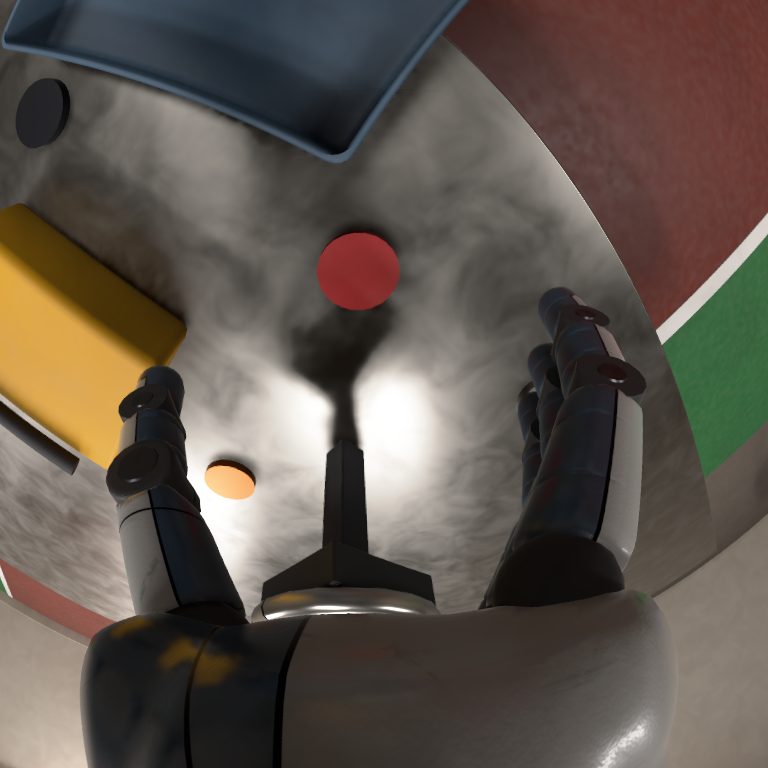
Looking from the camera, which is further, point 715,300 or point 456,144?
point 715,300

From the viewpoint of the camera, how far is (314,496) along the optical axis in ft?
1.154

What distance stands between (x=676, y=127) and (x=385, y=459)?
1.433 m

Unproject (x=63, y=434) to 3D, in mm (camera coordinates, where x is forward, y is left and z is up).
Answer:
(211, 243, -38)

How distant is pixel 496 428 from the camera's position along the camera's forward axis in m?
0.315

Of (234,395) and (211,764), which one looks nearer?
(211,764)

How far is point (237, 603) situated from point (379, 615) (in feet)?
0.132

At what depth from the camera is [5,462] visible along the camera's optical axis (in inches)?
12.19

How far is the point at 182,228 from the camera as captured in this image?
198 millimetres

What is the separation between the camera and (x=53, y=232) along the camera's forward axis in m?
0.172

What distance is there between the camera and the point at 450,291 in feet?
0.785

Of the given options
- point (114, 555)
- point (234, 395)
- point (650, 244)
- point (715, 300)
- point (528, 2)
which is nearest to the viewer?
point (234, 395)

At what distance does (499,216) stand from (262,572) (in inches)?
19.33

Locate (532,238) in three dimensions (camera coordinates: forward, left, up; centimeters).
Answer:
(22.0, -9.7, 9.5)

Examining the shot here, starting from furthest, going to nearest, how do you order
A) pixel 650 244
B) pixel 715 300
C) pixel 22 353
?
pixel 715 300
pixel 650 244
pixel 22 353

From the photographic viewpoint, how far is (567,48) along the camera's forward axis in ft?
2.220

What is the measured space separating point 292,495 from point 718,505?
4.001 meters

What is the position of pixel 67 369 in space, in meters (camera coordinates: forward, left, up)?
(0.181, 0.202, 0.009)

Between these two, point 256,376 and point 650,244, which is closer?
point 256,376

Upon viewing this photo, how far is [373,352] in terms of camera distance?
10.34 inches

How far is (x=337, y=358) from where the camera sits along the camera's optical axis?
0.864 ft

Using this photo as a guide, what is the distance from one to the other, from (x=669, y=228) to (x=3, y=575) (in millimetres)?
7212

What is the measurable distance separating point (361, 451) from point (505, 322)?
157 millimetres
